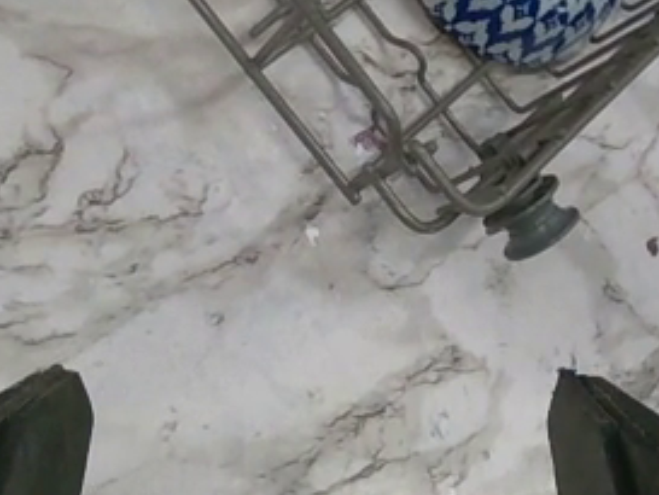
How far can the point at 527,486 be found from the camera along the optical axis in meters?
0.40

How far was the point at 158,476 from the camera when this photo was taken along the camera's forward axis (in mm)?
341

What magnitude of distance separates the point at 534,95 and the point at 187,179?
167mm

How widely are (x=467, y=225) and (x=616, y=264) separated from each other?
8.0cm

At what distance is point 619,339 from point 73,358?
0.24 m

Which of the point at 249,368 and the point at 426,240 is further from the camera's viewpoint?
the point at 426,240

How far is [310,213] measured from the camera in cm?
37.8

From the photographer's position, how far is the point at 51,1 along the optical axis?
353 mm

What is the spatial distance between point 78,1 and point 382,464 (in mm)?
212

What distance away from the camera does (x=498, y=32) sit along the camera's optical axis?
39.6 centimetres

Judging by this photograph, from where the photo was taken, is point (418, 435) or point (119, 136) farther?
point (418, 435)

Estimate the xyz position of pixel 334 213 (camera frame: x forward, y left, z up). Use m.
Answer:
(0.382, -0.002, 0.013)

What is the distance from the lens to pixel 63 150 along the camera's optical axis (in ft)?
1.14

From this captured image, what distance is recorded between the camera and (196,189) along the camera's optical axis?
362 millimetres

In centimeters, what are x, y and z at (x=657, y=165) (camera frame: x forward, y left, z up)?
(45.0, -15.8, 3.9)

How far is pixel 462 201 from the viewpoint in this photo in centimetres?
29.9

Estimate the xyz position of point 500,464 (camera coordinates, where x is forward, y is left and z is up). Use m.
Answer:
(0.394, -0.072, -0.092)

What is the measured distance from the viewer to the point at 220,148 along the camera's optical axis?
0.37 meters

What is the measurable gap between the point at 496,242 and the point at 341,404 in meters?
0.10

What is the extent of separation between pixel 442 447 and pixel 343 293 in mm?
76
